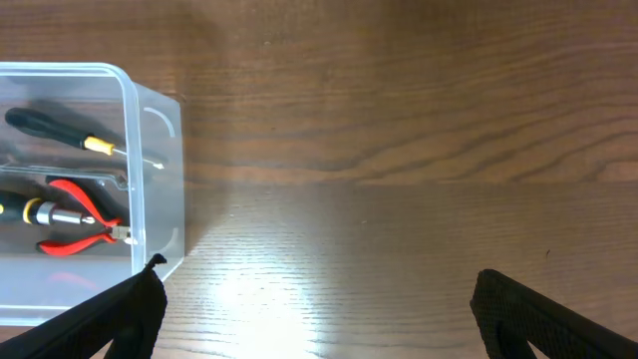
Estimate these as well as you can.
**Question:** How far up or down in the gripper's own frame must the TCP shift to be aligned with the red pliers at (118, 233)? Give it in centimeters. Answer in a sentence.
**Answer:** In the gripper's frame, the vertical correction needed to align with the red pliers at (118, 233) is 11.0 cm down.

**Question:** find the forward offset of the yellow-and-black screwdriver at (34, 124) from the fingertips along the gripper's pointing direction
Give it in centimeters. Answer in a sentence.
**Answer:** The approach-axis offset between the TCP and the yellow-and-black screwdriver at (34, 124) is 23.3 cm.

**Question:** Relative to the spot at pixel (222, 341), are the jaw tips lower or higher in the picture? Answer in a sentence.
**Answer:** The jaw tips are higher in the picture.

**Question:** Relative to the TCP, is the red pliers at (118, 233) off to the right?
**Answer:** no

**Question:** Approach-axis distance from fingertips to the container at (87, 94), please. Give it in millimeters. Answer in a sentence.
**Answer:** Counting only the direction the gripper points, the container at (87, 94) is ahead of the jaw tips by 246 mm.

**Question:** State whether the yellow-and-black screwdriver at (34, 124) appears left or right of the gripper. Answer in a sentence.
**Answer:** With the gripper as reference, the yellow-and-black screwdriver at (34, 124) sits to the left.

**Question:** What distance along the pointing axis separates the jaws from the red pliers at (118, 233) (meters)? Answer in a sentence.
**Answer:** For the fingertips to be even with the red pliers at (118, 233), the arm must advance 0.191 m.

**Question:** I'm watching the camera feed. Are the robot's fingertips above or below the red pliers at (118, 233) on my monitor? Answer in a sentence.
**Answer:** In the shot, the robot's fingertips are below the red pliers at (118, 233).

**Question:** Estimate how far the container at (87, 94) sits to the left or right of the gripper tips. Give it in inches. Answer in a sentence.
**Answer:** The left/right displacement of the container at (87, 94) relative to the tool tip is 8.9 in to the left.

